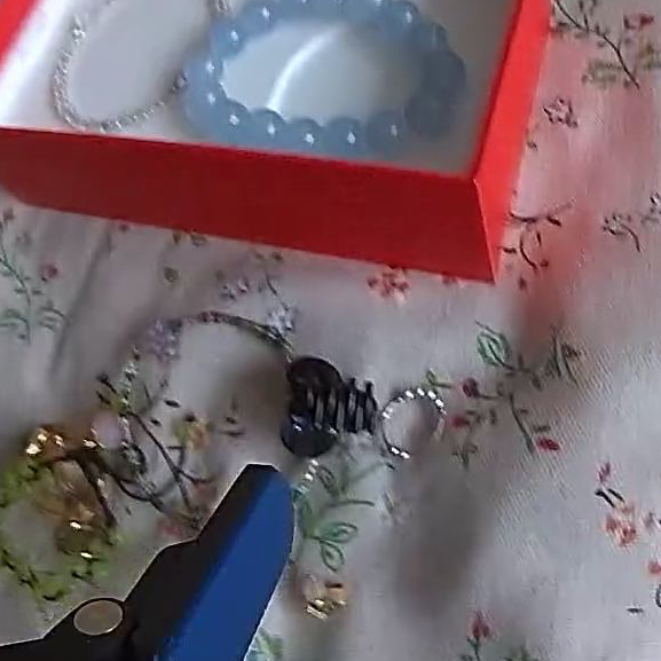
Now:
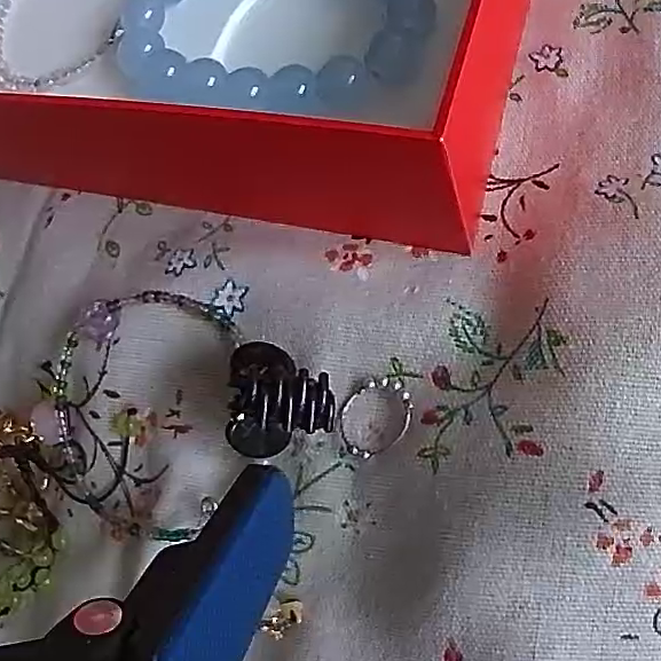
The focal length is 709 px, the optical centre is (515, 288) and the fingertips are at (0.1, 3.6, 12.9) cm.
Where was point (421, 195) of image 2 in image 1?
[453, 231]
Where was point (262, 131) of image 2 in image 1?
[314, 173]
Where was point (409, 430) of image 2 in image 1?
[442, 432]
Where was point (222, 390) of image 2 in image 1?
[277, 399]
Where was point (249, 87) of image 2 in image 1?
[304, 135]
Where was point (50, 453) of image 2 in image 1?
[112, 456]
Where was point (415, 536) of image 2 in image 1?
[447, 525]
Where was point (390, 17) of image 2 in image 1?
[426, 77]
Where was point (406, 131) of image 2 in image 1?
[441, 175]
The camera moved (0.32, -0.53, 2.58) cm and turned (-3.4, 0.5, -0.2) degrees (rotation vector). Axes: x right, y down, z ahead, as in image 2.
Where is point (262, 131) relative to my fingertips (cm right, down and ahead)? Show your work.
Match in image 1: (314, 173)
Lens distortion: too large to triangulate
Depth ≈ 12.2 cm
Right of the camera ≈ -4.6 cm
Down from the camera ≈ -2.9 cm
From the fingertips = (right, down, depth) − fingertips = (-4.6, -2.9, 12.2) − (0.1, 3.6, 12.9) = (-4.7, -6.5, -0.7) cm
Between the fingers? no
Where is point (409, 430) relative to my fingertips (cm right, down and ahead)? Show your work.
Match in image 1: (442, 432)
Lens distortion: small
Corrected for the turn = (442, 432) rotated by (3.4, -0.5, 0.2) degrees = (436, 389)
Disparity in y = 389 − 430 = -41 px
Pixels from centre = 389 − 288 = 101 px
Depth = (focal length × move down − pixels from centre × move ahead) ÷ disparity = (709 × (-0.53) − 101 × 2.58) ÷ (-41) = (-375.77 − 260.58) ÷ (-41) = -636.35 ÷ (-41) = 15.5 cm
Right of the camera = (x − centre x) × depth ÷ focal length = (409 − 515) × 15.5 ÷ 709 = -2.3 cm
Down from the camera = (y − centre y) × depth ÷ focal length = (430 − 288) × 15.5 ÷ 709 = 3.1 cm
From the fingertips = (right, down, depth) − fingertips = (-2.3, 3.1, 15.5) − (0.1, 3.6, 12.9) = (-2.4, -0.5, 2.6) cm
Between the fingers? no
